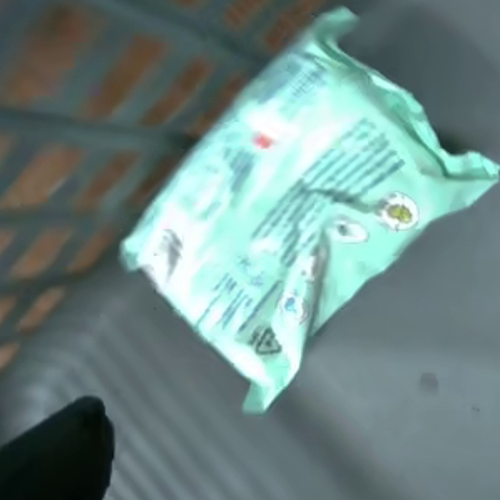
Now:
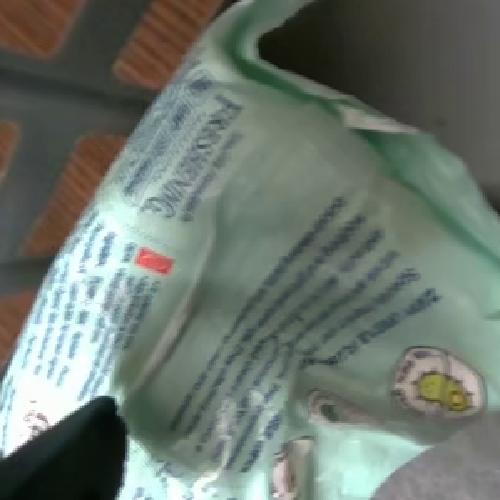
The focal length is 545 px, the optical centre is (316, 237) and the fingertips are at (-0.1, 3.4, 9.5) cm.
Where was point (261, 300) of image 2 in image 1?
[317, 166]
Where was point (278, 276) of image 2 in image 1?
[329, 153]
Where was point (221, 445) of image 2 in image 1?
[278, 249]
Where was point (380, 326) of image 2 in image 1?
[375, 181]
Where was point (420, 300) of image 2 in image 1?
[396, 165]
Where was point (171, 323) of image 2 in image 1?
[265, 177]
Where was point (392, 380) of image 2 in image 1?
[376, 209]
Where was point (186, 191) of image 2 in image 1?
[292, 106]
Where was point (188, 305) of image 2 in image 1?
[277, 167]
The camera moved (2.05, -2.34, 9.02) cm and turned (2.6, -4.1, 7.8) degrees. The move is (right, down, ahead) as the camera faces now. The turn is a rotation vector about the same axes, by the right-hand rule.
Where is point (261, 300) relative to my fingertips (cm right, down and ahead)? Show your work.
Match in image 1: (317, 166)
Lens distortion: small
Corrected for the turn = (317, 166) rotated by (-2.6, 4.1, -7.8) degrees = (348, 189)
Disparity in y = 189 − 300 = -111 px
Pixels from centre = 189 − 237 = -48 px
Depth = (focal length × move down − pixels from centre × move ahead) / disparity = (545 × (-2.34) − (-48) × 9.02) / (-111) = (-1275.3 − (-432.96)) / (-111) = -842.34 / (-111) = 7.6 cm
Right of the camera = (x − centre x) × depth / focal length = (261 − 316) × 7.6 / 545 = -0.8 cm
Down from the camera = (y − centre y) × depth / focal length = (300 − 237) × 7.6 / 545 = 0.9 cm
Offset = (right, down, depth) − fingertips = (-0.8, 0.9, 7.6) − (-0.1, 3.4, 9.5) = (-0.7, -2.5, -1.9) cm
Between the fingers? no
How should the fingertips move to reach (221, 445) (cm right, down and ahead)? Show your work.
Match in image 1: (278, 249)
Lens distortion: small
Corrected for the turn = (278, 249) rotated by (-2.6, 4.1, -7.8) degrees = (321, 276)
Disparity in y = 276 − 445 = -169 px
Pixels from centre = 276 − 237 = 39 px
Depth = (focal length × move down − pixels from centre × move ahead) / disparity = (545 × (-2.34) − 39 × 9.02) / (-169) = (-1275.3 − 351.78) / (-169) = -1627.08 / (-169) = 9.6 cm
Right of the camera = (x − centre x) × depth / focal length = (221 − 316) × 9.6 / 545 = -1.7 cm
Down from the camera = (y − centre y) × depth / focal length = (445 − 237) × 9.6 / 545 = 3.7 cm
Offset = (right, down, depth) − fingertips = (-1.7, 3.7, 9.6) − (-0.1, 3.4, 9.5) = (-1.6, 0.3, 0.1) cm
Between the fingers? yes
